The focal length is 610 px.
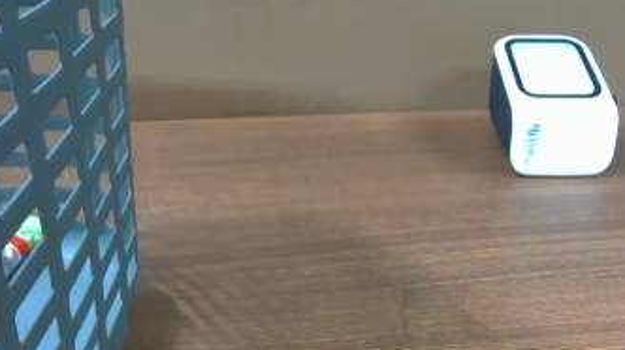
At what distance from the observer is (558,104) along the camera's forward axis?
0.487 m

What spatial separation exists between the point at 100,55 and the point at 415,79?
0.401 meters

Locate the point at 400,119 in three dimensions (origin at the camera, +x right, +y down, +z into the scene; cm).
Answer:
(8.8, -5.6, 61.2)

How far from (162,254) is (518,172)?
11.50 inches

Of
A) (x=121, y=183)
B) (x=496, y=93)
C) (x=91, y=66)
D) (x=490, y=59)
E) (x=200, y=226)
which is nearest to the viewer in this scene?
(x=91, y=66)

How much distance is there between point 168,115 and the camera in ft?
2.070

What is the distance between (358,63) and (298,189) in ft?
0.575

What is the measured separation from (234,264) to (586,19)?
43.0 cm

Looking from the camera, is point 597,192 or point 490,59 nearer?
point 597,192

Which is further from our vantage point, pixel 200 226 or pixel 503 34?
pixel 503 34

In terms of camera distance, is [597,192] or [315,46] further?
[315,46]

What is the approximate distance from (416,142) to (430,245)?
16.5cm

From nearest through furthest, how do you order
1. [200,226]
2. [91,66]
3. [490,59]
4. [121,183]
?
[91,66] → [121,183] → [200,226] → [490,59]

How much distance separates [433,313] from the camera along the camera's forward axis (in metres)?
0.366

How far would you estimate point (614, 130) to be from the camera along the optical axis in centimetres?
48.5

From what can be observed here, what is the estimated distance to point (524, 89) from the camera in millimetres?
502

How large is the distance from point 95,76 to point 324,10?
330 mm

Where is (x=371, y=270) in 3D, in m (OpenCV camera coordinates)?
(0.040, 0.063, 0.405)

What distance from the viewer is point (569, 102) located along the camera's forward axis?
1.601 ft

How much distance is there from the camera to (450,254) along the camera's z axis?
41.7cm

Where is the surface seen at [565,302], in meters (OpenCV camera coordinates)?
(0.158, 0.079, 0.370)

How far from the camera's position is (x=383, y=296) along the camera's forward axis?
0.381m

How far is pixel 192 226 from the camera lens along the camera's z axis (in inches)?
17.97
